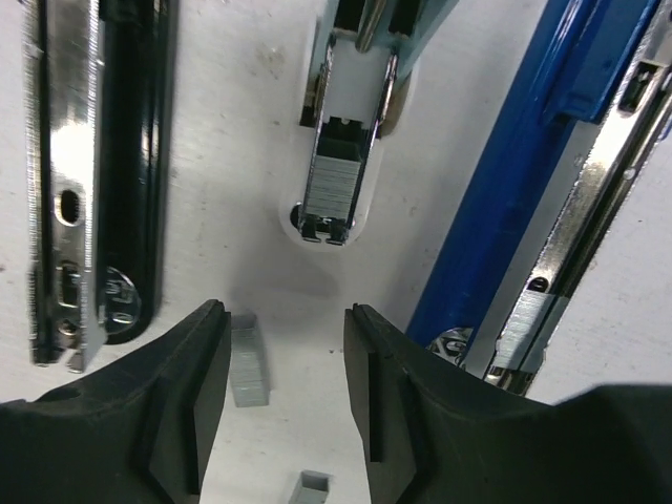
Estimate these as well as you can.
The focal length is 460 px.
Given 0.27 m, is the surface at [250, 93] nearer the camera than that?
Yes.
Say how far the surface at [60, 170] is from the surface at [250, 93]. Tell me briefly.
approx 0.055 m
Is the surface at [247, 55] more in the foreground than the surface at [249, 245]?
Yes.
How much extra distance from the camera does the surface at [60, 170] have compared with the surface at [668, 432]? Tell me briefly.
Estimated 0.073 m.
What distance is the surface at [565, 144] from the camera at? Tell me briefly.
Maybe 0.122 m.
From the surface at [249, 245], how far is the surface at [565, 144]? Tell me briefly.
Best guess: 0.096 m.
